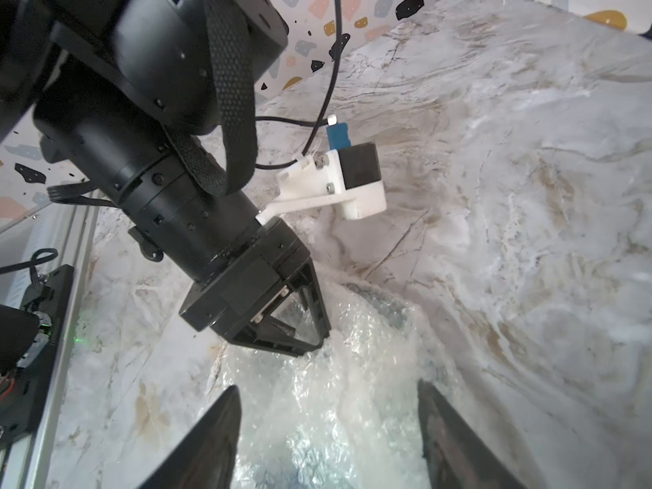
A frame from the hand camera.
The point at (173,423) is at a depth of 238 millimeters.
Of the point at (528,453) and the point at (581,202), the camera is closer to the point at (528,453).
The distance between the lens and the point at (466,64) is 348 millimeters.
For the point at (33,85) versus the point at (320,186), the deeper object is the point at (320,186).
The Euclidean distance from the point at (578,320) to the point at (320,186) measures 194 millimeters.
